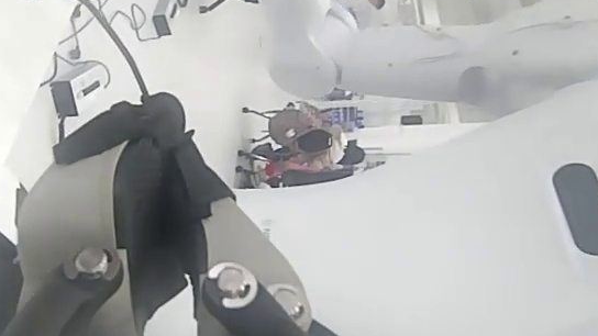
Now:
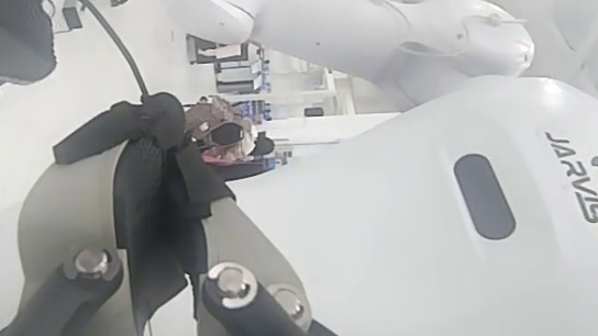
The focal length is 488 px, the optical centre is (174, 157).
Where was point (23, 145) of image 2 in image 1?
hidden
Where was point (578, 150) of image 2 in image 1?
out of view
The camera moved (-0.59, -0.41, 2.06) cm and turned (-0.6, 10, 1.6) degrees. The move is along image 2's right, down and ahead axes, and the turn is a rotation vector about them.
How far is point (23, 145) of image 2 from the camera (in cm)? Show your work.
Same point in image 1: hidden, so can't triangulate
Depth by eye ~ 201.5 cm
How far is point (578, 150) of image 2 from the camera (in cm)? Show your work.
Same point in image 1: out of view, so can't triangulate
Depth by eye ~ 33.4 cm
